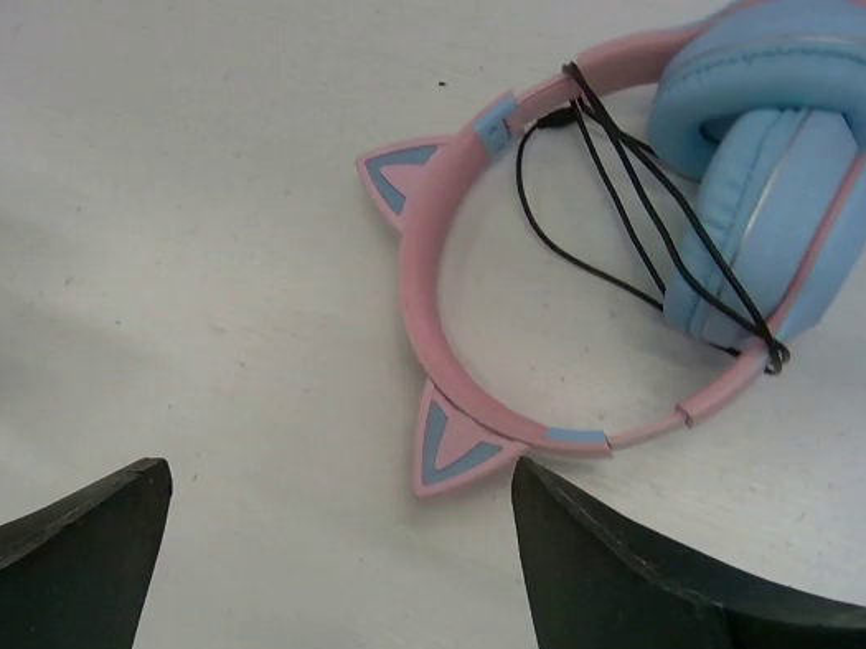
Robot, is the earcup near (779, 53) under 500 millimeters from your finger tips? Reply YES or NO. YES
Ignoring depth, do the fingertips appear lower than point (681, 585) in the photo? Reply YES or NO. NO
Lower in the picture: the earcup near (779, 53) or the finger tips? the finger tips
